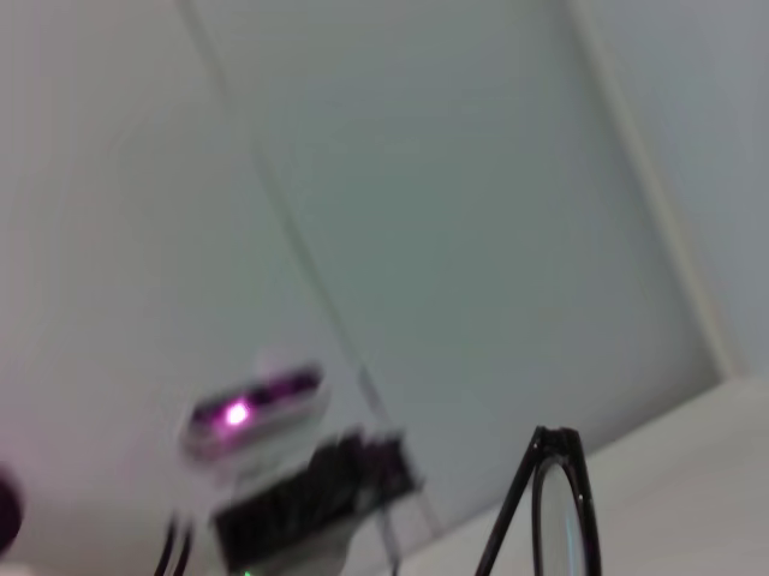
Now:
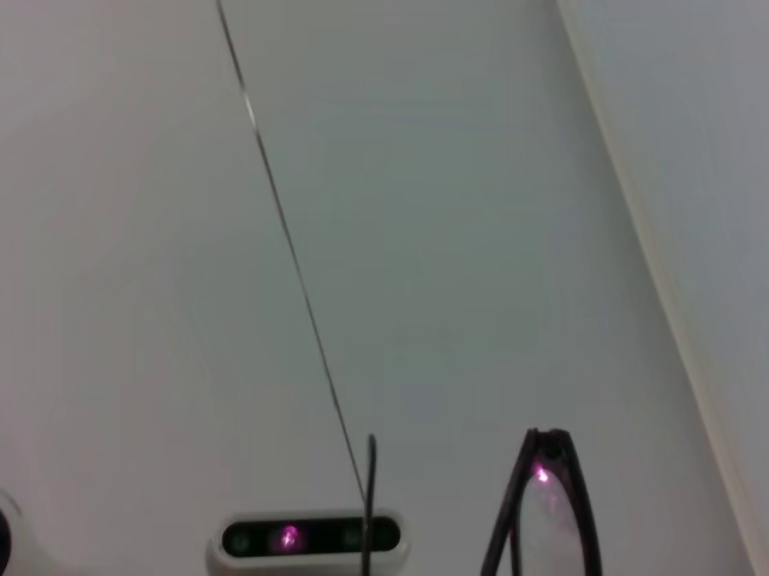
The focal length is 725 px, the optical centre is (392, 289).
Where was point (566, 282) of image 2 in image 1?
[514, 110]
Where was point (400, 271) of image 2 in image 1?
[350, 129]
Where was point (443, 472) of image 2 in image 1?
[423, 311]
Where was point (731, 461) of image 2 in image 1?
[685, 253]
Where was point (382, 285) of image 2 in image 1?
[335, 146]
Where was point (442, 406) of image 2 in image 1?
[412, 252]
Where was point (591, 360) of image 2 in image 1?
[547, 183]
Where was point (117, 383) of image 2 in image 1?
[99, 285]
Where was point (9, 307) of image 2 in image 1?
out of view
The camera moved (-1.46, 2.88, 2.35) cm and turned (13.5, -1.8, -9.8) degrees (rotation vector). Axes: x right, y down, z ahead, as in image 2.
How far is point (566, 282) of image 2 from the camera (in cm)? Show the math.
In image 1: (514, 110)
Lens distortion: small
Corrected for the turn = (514, 110) rotated by (-13.5, 1.8, 9.8) degrees = (548, 308)
Disparity in y = 308 - 282 = 26 px
Pixels from centre = 308 - 289 = 19 px
Depth = (focal length * move down - pixels from centre * move ahead) / disparity = (725 * 2.88 - 19 * 2.35) / 26 = (2088 - 44.65) / 26 = 2043.35 / 26 = 78.6 cm
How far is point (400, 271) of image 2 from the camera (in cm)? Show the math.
In image 1: (350, 129)
Lens distortion: small
Corrected for the turn = (350, 129) rotated by (-13.5, 1.8, 9.8) degrees = (386, 299)
Disparity in y = 299 - 271 = 28 px
Pixels from centre = 299 - 289 = 10 px
Depth = (focal length * move down - pixels from centre * move ahead) / disparity = (725 * 2.88 - 10 * 2.35) / 28 = (2088 - 23.5) / 28 = 2064.5 / 28 = 73.7 cm
